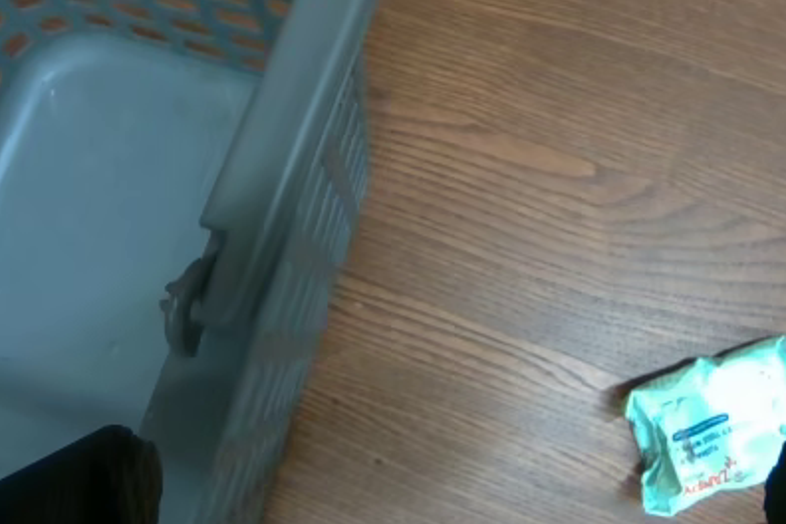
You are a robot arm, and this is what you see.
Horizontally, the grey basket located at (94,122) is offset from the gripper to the left.
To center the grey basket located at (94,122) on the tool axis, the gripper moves 22.5 cm left and 3.7 cm down.
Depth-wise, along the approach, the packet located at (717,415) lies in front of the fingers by 21.4 cm.
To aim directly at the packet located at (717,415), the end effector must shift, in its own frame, down.
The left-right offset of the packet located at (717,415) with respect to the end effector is 14.9 cm right.
